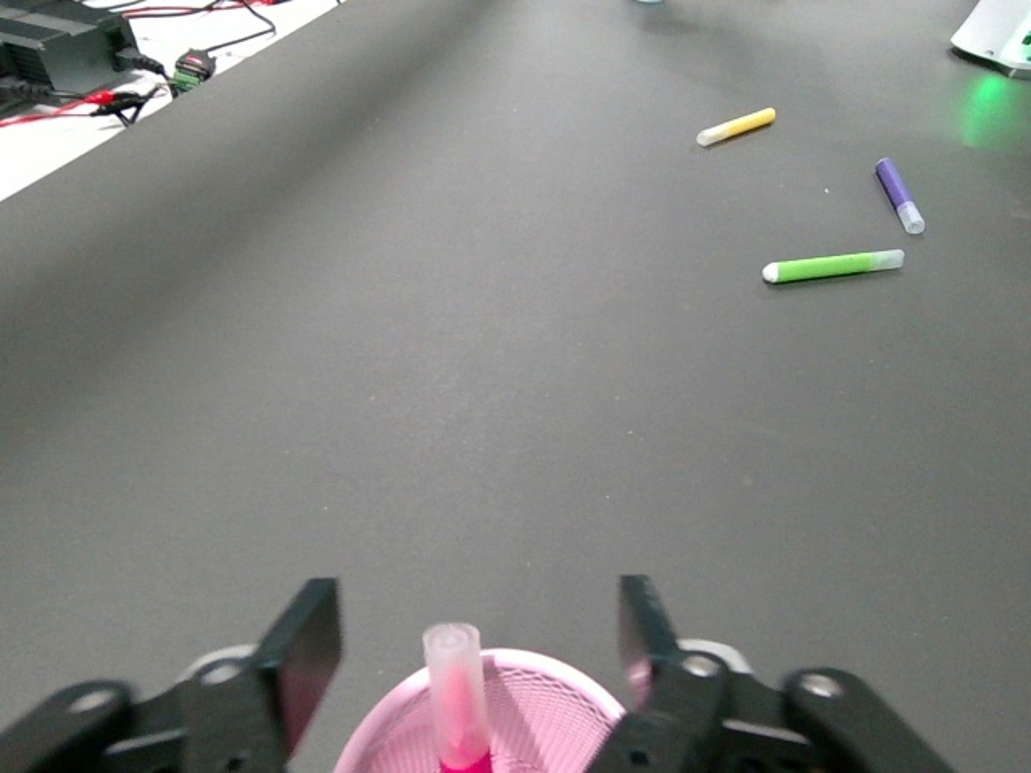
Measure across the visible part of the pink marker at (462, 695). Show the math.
Physical size ~ 1.5 cm
Endpoints: (431, 700), (484, 693)
Apparent size = sqrt((484 - 431)**2 + (700 - 693)**2) = 53 px
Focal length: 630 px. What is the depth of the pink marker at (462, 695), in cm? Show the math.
Distance from the camera = focal length * physical size / apparent size = 630 * 1.5 / 53 = 17.8 cm
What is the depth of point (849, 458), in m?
0.38
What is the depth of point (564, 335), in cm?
43.3
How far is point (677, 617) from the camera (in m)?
0.30
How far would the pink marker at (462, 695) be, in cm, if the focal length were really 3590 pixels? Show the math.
Distance from the camera = focal length * physical size / apparent size = 3590 * 1.5 / 53 = 101.6 cm
